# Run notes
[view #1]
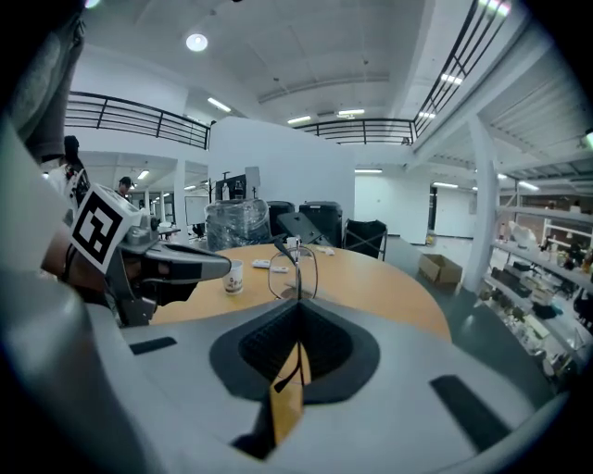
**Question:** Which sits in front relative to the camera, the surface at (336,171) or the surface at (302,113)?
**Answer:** the surface at (336,171)

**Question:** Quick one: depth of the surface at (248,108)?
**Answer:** 4.49 m

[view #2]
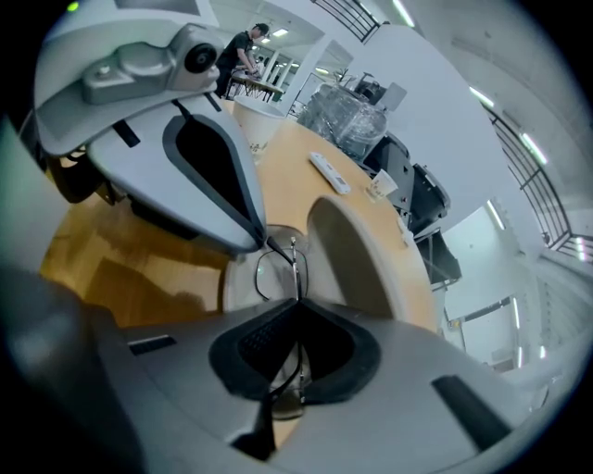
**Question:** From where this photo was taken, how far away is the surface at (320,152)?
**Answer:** 0.42 m

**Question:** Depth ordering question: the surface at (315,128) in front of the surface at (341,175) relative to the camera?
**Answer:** no

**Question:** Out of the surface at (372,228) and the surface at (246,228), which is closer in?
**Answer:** the surface at (246,228)

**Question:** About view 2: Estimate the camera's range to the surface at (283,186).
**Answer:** 0.22 m

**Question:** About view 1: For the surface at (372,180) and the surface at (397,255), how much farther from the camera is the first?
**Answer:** 1.57 m

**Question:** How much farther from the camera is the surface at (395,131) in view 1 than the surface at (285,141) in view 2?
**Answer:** 2.84 m

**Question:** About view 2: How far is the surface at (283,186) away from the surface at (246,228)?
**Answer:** 0.16 m

